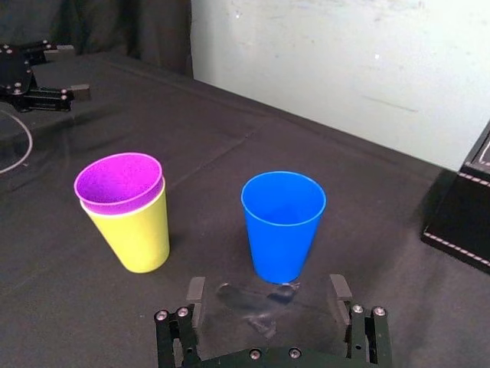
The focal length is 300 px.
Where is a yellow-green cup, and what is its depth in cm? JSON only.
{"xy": [138, 238], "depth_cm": 23.5}
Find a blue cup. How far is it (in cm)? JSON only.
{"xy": [282, 225], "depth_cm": 20.5}
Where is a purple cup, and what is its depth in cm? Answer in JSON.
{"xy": [119, 180], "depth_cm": 25.7}
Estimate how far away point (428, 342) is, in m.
0.225
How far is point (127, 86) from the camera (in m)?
0.608
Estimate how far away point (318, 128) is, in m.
0.472
